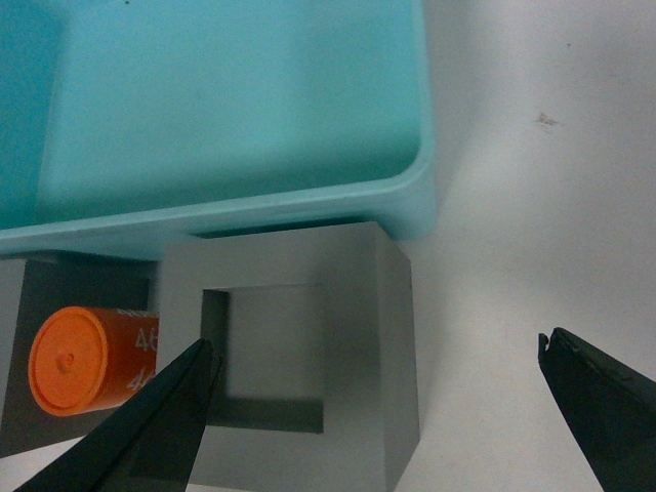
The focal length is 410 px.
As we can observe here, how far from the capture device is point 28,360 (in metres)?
0.194

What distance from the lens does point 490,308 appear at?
7.90 inches

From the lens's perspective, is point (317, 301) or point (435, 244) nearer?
point (317, 301)

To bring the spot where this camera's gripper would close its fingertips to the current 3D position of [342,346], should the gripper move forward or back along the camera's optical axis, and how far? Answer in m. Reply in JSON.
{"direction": "forward", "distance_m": 0.037}

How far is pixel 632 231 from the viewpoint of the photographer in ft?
0.614

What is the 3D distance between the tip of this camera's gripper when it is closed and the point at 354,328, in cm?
3.7

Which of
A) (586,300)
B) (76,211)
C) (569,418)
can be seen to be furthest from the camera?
(76,211)

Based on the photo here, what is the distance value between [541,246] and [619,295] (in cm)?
3.9

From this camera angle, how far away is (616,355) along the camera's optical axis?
0.180 metres

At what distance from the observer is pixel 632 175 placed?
191 millimetres

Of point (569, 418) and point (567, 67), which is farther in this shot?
point (567, 67)

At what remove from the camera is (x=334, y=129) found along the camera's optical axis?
0.241 meters

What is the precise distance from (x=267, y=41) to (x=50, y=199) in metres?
0.201

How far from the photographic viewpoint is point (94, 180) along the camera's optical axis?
0.975 feet

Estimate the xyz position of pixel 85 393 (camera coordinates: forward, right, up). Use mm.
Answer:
(169, -102, -60)

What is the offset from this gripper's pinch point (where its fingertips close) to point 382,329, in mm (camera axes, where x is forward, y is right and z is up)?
(38, 10, -4)

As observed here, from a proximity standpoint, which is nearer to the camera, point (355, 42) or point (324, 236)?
point (324, 236)

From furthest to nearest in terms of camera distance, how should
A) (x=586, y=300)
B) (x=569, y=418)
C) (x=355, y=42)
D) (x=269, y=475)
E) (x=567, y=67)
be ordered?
(x=355, y=42), (x=567, y=67), (x=586, y=300), (x=269, y=475), (x=569, y=418)

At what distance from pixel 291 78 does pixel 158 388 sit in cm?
22.7

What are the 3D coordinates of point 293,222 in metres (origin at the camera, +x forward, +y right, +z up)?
(0.160, -0.014, 0.011)

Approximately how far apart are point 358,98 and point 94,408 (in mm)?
207

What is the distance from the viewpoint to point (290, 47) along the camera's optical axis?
26.6 centimetres

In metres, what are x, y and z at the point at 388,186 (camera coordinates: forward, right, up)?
(0.121, 0.018, 0.019)

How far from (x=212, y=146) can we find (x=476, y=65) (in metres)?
0.168

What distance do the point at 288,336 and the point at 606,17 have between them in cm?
22.6

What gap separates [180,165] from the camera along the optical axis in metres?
0.274

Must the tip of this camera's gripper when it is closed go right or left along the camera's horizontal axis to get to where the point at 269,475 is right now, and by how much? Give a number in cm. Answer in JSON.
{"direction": "left", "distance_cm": 2.8}
